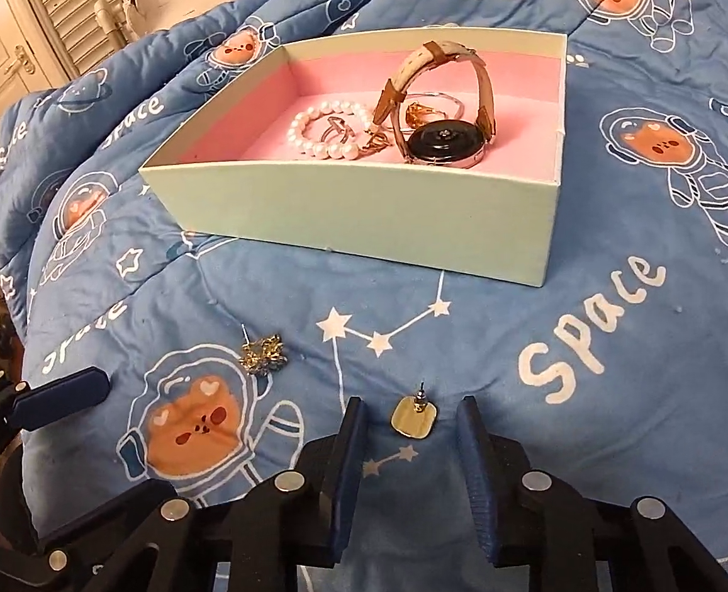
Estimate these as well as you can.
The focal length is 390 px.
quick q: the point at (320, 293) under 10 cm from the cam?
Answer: No
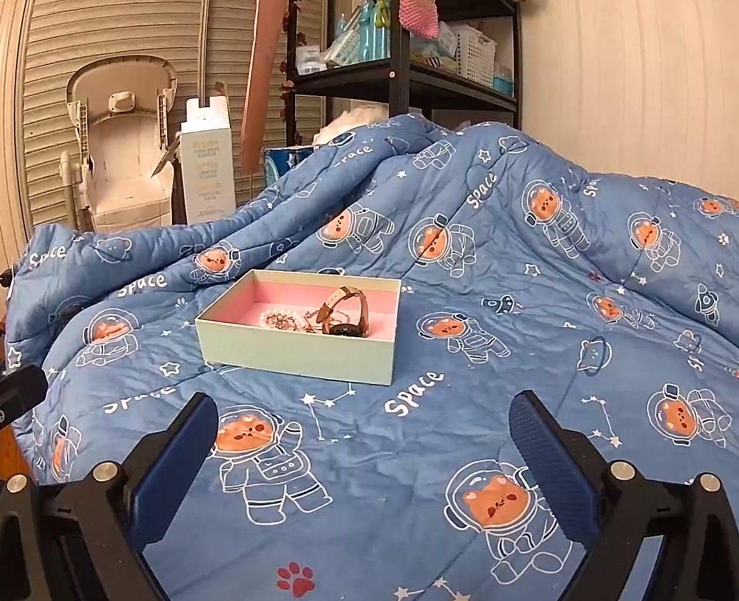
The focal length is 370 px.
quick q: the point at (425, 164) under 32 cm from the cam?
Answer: No
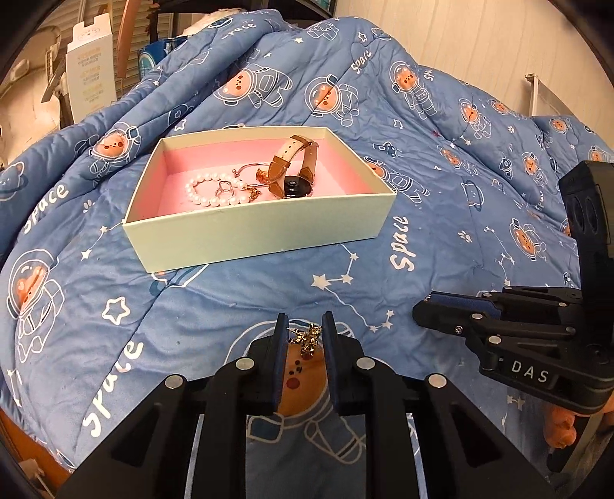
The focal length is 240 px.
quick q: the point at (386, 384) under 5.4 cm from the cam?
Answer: No
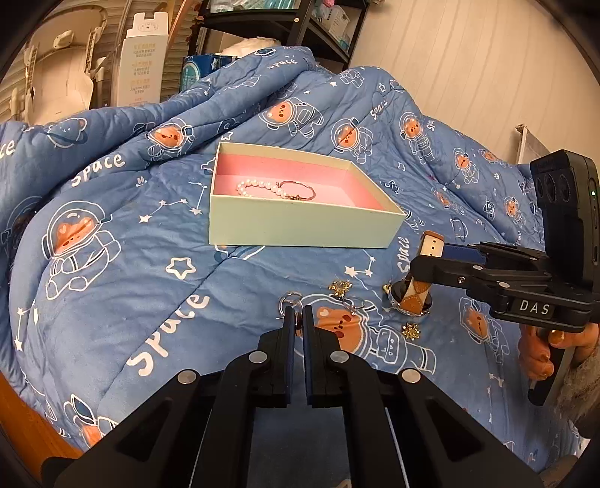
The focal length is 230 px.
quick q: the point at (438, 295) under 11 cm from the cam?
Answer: No
